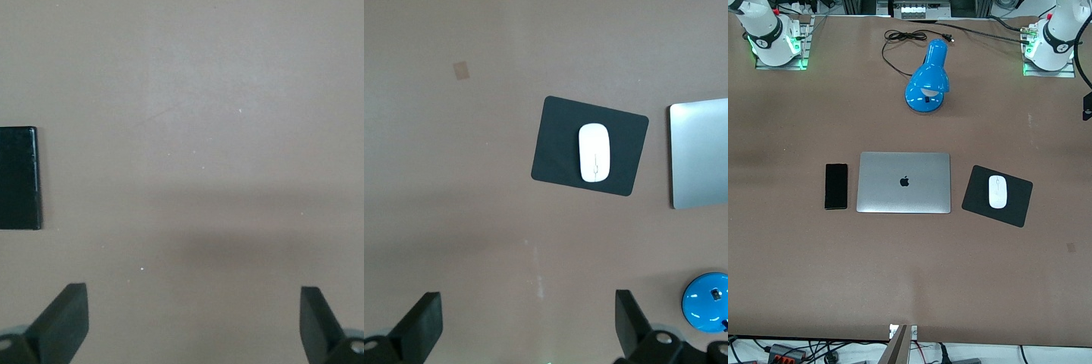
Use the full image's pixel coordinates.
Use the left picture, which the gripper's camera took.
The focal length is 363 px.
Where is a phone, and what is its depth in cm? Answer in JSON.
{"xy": [14, 178], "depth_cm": 54.6}
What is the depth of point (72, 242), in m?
0.557
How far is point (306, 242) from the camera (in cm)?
54.7
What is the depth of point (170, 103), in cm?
53.4
